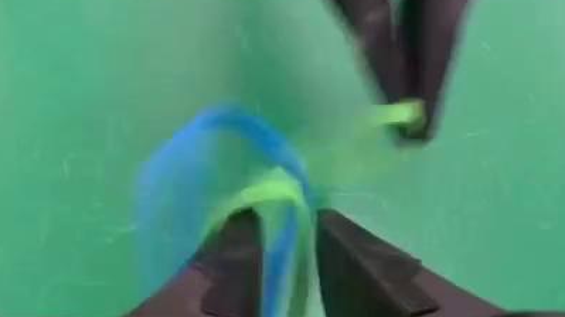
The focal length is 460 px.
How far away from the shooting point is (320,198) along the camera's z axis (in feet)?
0.754

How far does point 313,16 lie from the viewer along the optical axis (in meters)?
0.280

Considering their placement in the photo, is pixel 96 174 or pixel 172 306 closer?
pixel 172 306

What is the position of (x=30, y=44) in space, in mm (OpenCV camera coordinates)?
(-145, -66, 251)

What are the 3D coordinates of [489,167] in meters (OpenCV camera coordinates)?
(0.107, 0.005, 0.247)

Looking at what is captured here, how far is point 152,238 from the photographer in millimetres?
212

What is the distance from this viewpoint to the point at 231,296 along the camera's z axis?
6.5 centimetres

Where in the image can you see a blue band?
(198, 159)

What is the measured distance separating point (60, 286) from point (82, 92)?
103 mm

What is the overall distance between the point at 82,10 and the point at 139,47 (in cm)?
4.6

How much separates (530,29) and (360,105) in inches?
5.01

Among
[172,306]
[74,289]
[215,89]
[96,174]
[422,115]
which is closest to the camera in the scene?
[172,306]

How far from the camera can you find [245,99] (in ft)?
0.820

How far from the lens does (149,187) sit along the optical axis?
0.222m

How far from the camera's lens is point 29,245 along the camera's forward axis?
205 millimetres

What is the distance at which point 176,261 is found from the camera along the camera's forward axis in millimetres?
209

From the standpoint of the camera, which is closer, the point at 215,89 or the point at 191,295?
the point at 191,295

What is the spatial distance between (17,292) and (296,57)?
186 millimetres
